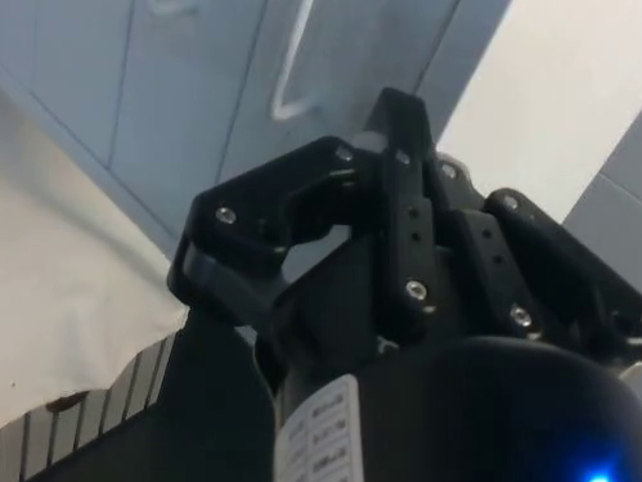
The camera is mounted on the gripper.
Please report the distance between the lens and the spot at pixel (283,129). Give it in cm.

Roughly 31.9 centimeters from the viewpoint.

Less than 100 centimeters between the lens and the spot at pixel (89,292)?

yep

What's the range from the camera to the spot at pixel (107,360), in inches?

The depth is 36.6 inches.

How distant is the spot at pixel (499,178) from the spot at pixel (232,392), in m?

I'd say 0.866 meters.

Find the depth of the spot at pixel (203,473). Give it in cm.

Roughly 110.6 centimeters from the viewpoint.

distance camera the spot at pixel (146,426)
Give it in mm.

I'd estimate 1141 millimeters.

